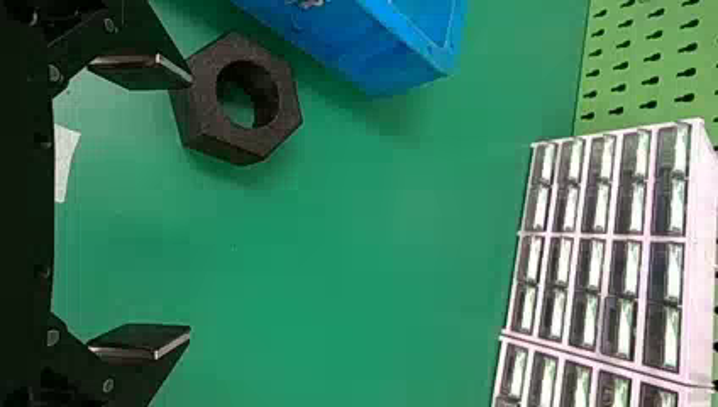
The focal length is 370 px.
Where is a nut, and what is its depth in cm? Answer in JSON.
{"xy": [232, 60], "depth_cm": 26.4}
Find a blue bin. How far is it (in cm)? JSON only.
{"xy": [386, 41], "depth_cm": 31.2}
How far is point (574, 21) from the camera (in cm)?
76.5
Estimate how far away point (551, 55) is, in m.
0.69
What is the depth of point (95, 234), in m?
0.25
